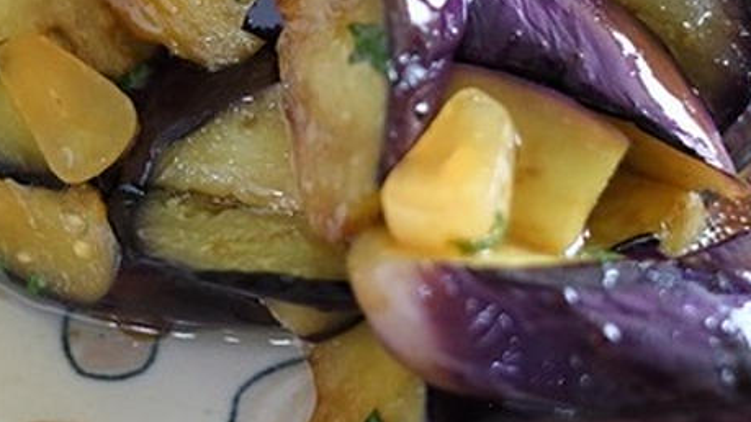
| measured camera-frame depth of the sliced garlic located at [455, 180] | 314 millimeters |
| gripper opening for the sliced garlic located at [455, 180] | 12 millimeters |
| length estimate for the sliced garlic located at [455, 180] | 18 millimeters |
